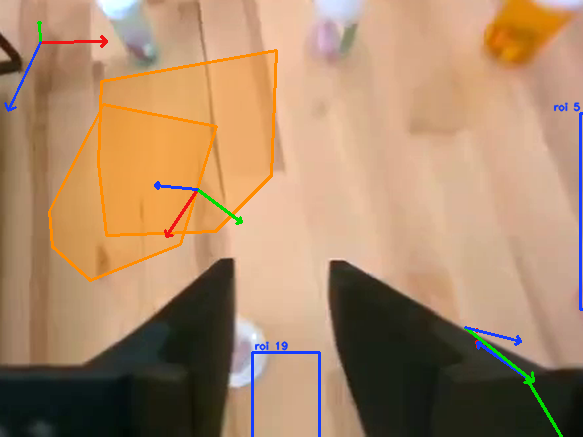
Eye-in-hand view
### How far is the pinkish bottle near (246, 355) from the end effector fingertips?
164 mm

